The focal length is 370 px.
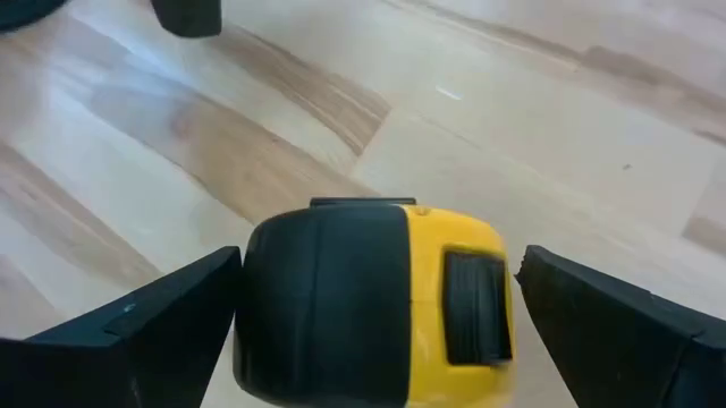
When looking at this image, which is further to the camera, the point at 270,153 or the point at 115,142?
the point at 115,142

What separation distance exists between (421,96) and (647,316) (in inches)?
5.31

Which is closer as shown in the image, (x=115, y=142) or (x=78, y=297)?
(x=78, y=297)

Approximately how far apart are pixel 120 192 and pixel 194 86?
0.070 meters

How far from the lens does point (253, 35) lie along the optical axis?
21.0 cm

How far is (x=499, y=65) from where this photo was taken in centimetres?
17.5

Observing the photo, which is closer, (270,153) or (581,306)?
(581,306)

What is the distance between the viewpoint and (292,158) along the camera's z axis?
18.3 centimetres

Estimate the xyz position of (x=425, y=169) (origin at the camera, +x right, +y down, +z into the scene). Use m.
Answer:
(0.029, -0.015, 0.168)

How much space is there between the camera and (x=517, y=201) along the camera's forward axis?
156 mm

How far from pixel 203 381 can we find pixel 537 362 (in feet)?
0.385

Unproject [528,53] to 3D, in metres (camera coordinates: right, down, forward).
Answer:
(0.079, -0.070, 0.173)

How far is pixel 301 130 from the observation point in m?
0.187

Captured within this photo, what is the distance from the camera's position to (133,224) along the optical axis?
0.626 feet

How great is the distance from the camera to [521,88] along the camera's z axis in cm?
16.9

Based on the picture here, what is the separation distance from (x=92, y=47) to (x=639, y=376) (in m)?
0.309

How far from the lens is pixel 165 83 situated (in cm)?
21.4
